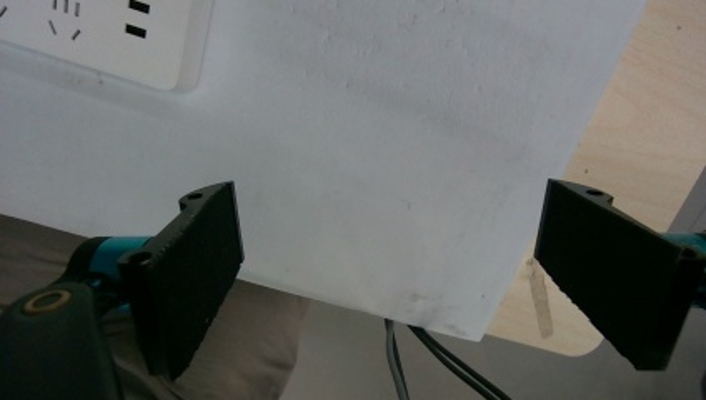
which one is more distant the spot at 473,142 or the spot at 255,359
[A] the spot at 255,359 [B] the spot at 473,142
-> [A]
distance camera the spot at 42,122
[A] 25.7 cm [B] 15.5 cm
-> [A]
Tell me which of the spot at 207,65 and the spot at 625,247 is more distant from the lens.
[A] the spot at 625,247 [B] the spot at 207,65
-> [B]
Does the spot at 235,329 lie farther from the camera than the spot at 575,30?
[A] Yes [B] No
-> [A]
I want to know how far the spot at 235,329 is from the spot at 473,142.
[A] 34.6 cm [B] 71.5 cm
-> [A]
